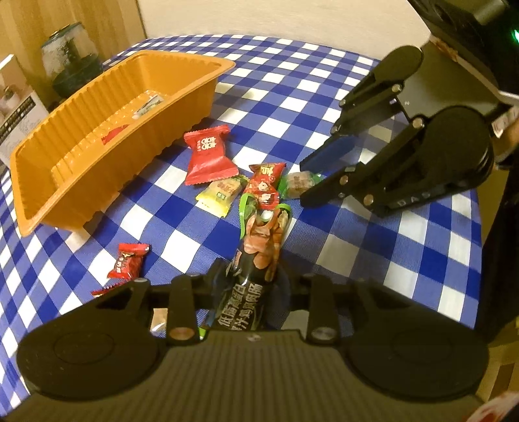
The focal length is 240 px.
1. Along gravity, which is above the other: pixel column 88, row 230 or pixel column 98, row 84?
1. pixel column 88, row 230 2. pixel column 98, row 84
2
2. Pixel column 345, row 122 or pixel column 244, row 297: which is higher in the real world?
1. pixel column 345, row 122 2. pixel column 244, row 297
1
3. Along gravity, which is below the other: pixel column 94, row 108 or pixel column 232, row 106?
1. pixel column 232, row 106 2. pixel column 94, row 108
1
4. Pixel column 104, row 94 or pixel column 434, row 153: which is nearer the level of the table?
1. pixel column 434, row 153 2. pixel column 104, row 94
2
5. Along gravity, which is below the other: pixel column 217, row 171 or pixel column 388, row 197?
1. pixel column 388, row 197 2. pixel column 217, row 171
2
